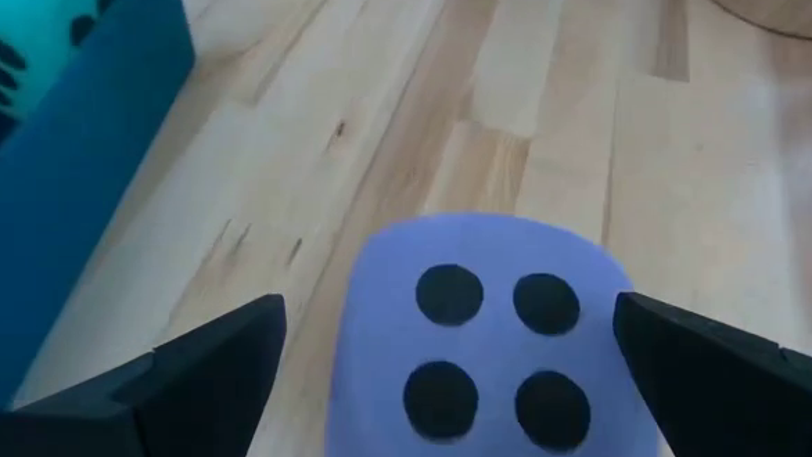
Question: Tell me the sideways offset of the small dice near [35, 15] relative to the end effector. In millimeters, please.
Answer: Approximately 161 millimeters left.

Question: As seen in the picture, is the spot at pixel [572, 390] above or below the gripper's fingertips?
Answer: In the picture, the spot at pixel [572, 390] is below the gripper's fingertips.

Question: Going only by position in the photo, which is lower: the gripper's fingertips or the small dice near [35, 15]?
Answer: In the photo, the gripper's fingertips appear lower than the small dice near [35, 15].

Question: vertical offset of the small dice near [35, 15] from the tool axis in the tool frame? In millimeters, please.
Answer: The gripper should go 76 millimeters up.

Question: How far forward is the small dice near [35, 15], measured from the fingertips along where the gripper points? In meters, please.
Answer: Approx. 0.098 meters.

